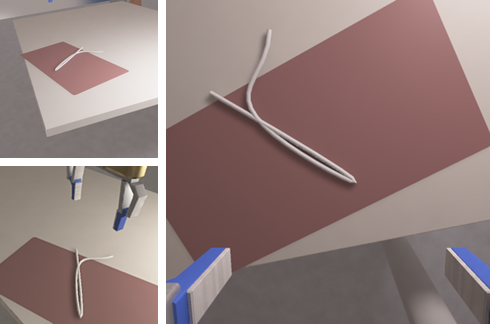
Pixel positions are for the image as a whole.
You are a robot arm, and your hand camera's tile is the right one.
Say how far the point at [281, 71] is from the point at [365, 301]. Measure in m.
About 1.109 m, straight-line.
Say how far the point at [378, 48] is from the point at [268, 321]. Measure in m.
About 1.259 m, straight-line.
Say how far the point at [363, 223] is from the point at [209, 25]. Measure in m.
About 0.371 m, straight-line.
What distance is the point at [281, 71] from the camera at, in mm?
Depth: 370 mm.
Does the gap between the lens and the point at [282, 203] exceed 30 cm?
Yes.
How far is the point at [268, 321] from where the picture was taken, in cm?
About 117.7 cm from the camera.
